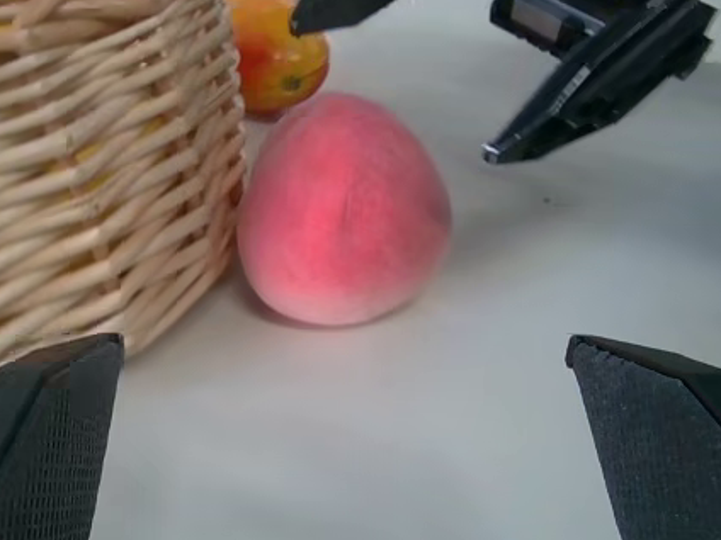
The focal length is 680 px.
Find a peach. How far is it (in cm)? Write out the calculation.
Pixel: (346, 204)
Edge pixels: (311, 323), (383, 109)
Span in the image = sqrt((383 - 311)^2 + (323 - 109)^2) = 226 px
Actual span ≈ 6.9 cm
Depth = focal length * actual span / span in the image = 680 * 6.9 / 226 = 20.8 cm
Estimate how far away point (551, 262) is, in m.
0.249
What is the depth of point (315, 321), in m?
0.219
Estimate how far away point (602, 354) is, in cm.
9.4
